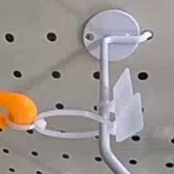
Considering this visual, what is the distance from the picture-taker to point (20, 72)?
7.92 inches

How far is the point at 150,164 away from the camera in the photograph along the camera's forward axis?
243 mm

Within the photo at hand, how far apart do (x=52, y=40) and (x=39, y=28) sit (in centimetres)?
1.1

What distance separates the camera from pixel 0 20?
0.18 metres

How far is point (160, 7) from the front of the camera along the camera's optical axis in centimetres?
16.6

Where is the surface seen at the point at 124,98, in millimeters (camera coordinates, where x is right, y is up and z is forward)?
(15, -5, 122)

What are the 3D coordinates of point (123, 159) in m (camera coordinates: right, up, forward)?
(0.030, -0.062, 0.243)

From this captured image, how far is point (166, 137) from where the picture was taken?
22.3 centimetres

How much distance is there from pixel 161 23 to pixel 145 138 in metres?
0.09

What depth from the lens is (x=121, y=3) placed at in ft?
0.55

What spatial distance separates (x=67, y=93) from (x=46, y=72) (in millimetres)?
22

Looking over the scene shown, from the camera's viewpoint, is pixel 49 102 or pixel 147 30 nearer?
pixel 147 30

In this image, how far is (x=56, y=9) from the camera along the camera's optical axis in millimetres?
171

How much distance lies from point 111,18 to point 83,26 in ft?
0.06

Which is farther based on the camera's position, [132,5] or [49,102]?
[49,102]

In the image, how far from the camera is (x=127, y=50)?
0.18m
